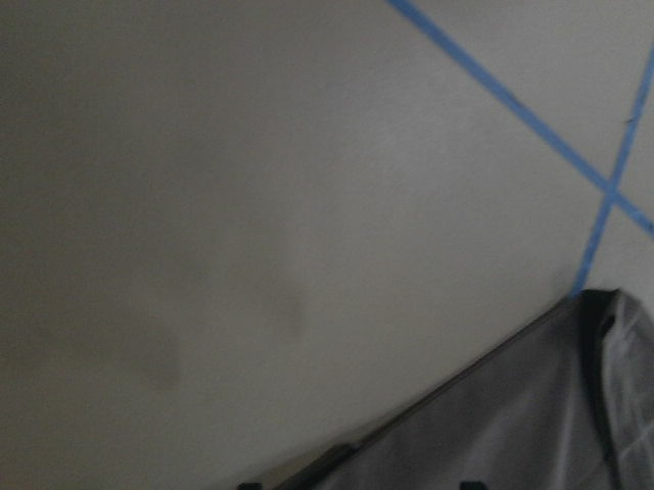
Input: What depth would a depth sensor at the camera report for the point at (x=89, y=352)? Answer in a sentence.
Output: Its depth is about 18 cm.
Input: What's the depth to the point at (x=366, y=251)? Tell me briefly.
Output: Maybe 23 cm.
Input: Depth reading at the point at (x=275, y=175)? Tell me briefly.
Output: Estimated at 21 cm.
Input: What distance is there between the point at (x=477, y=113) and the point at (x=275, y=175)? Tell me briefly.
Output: Somewhere around 12 cm.
